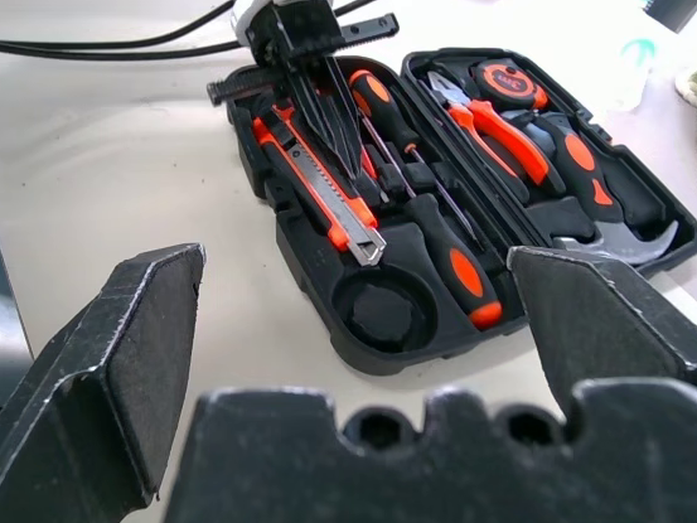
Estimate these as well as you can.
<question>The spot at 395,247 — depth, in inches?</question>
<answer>That's 11.7 inches.</answer>
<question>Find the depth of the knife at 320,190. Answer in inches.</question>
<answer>Close to 12.0 inches.</answer>
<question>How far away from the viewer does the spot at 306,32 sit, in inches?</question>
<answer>Maybe 11.2 inches.</answer>
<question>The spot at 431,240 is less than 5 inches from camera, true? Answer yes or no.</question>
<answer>no</answer>
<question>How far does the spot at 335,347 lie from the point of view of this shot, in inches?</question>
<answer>The camera is 10.4 inches from the spot at 335,347.</answer>
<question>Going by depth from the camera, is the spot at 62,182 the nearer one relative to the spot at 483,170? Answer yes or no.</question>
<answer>yes</answer>
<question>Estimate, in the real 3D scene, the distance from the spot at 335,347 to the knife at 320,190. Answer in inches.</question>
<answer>Around 3.9 inches, point to point.</answer>
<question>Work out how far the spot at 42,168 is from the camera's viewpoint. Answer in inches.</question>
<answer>It's about 11.6 inches away.</answer>
